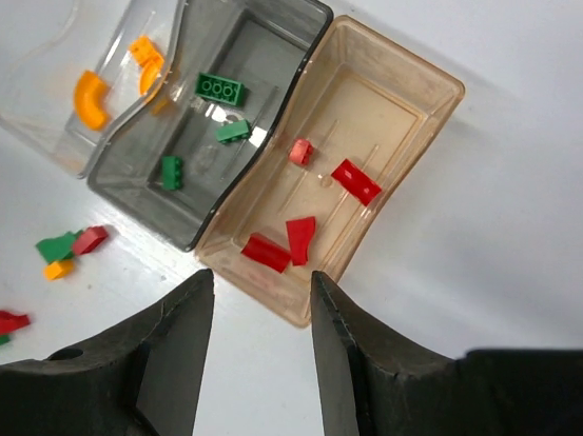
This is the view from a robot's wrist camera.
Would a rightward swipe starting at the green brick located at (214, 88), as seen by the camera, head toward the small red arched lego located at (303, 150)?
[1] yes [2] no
1

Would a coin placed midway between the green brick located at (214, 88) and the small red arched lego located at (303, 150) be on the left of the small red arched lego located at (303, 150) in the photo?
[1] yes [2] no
1

